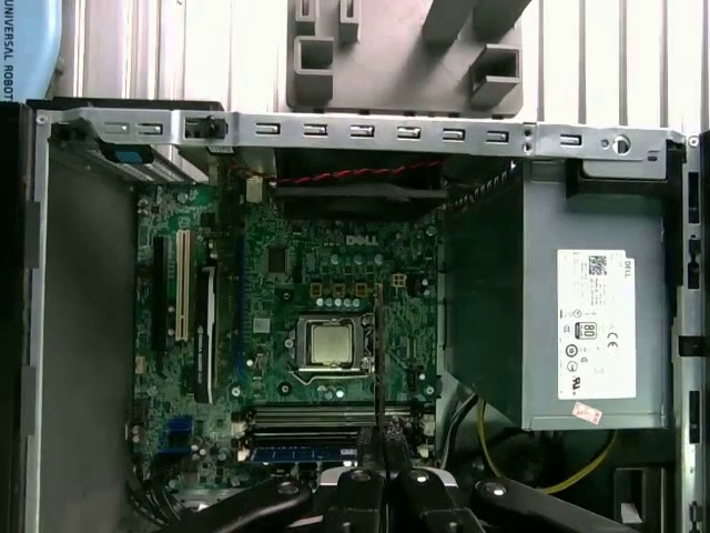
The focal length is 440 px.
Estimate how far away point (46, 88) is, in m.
0.33
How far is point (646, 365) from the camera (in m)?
0.23
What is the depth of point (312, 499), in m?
0.10
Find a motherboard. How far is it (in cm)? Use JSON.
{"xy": [270, 311], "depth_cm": 35.8}
